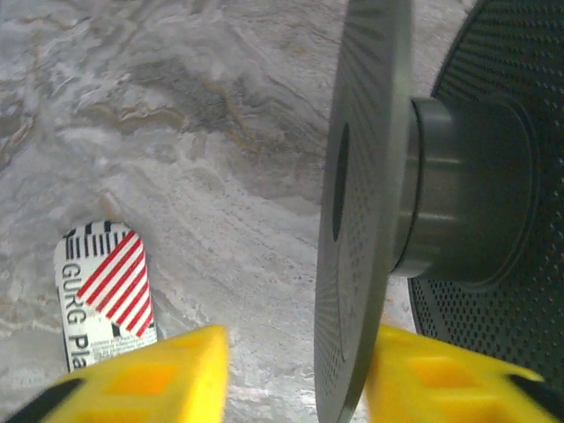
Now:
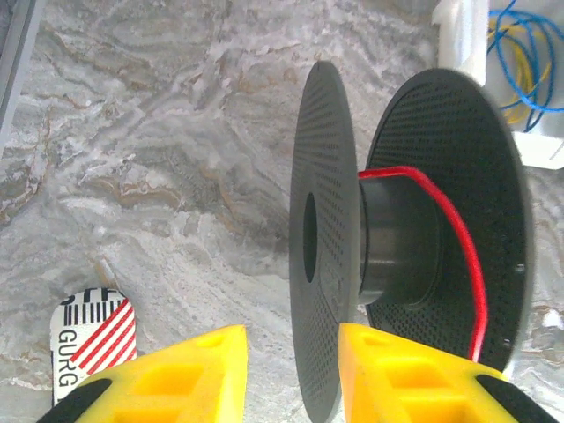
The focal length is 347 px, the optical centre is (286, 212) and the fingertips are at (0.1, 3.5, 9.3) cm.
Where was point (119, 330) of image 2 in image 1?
[127, 264]
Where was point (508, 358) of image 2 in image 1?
out of view
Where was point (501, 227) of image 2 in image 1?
out of view
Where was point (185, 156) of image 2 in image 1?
[185, 69]
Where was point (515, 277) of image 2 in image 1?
out of view
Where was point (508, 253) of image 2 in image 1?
out of view
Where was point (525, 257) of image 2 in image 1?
out of view
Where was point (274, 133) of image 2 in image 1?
[285, 30]
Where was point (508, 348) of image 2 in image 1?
out of view
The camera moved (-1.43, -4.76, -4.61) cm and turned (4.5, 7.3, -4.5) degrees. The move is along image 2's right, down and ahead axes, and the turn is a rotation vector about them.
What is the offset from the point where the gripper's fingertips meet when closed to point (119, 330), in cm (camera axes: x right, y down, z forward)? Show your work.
In image 1: (127, 264)
Lens distortion: small
Without the rotation = (127, 264) rotated by (-4.5, -7.3, 4.5) degrees = (62, 281)
Shift in x = 62 - 119 = -57 px
Pixels from centre = 62 - 286 = -224 px
Depth = (focal length * move right - pixels from centre * move ahead) / shift = (347 * (-1.43) - (-224) * (-4.61)) / (-57) = (-496.21 - 1032.64) / (-57) = -1528.85 / (-57) = 26.8 cm
Right of the camera ≈ -13.0 cm
Down from the camera ≈ 9.3 cm
From the fingertips = (right, down, depth) - fingertips = (-13.0, 9.3, 26.8) - (0.1, 3.5, 9.3) = (-13.1, 5.8, 17.5) cm
Between the fingers? no
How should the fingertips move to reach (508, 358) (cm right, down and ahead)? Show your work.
In image 1: out of view, so can't triangulate
Estimated depth ≈ 12.8 cm
Right of the camera ≈ 8.3 cm
Down from the camera ≈ 5.5 cm
From the fingertips = (right, down, depth) - fingertips = (8.3, 5.5, 12.8) - (0.1, 3.5, 9.3) = (8.2, 2.0, 3.5) cm
Between the fingers? no
